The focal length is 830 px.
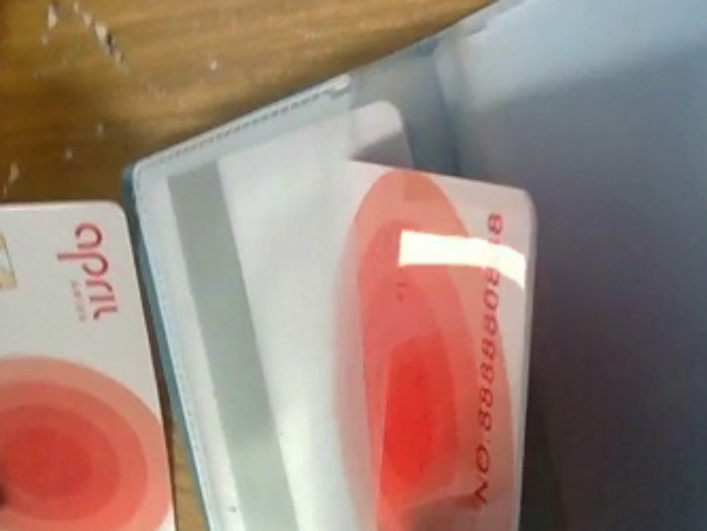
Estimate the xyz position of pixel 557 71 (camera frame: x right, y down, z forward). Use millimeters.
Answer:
(26, -25, 104)

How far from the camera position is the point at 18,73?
206 mm

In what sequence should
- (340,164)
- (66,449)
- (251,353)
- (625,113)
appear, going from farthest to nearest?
(66,449) → (251,353) → (340,164) → (625,113)

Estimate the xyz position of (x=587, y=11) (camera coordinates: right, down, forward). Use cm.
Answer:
(2.9, -3.1, 10.1)

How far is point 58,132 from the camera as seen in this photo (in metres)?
0.196

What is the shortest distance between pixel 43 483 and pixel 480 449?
129 mm

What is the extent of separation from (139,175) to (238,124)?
0.099 feet

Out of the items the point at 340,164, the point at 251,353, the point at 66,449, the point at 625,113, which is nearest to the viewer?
the point at 625,113

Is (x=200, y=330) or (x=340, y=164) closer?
(x=340, y=164)

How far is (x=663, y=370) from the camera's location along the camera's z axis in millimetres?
98

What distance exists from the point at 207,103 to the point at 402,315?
7.8 cm

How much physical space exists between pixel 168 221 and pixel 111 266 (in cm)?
1.4

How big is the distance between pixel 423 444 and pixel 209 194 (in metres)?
0.077

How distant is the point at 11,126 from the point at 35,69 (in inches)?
0.74

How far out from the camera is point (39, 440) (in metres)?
0.177

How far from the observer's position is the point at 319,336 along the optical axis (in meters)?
0.135

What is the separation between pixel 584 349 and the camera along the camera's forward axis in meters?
0.106

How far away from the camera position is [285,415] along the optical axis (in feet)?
0.474

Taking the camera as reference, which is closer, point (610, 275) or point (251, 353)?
point (610, 275)

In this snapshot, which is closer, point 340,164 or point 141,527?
point 340,164

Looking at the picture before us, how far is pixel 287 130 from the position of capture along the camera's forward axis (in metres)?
0.138

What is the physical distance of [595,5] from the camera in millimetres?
100

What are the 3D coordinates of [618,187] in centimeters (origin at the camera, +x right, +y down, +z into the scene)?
(3.3, -1.0, 10.0)
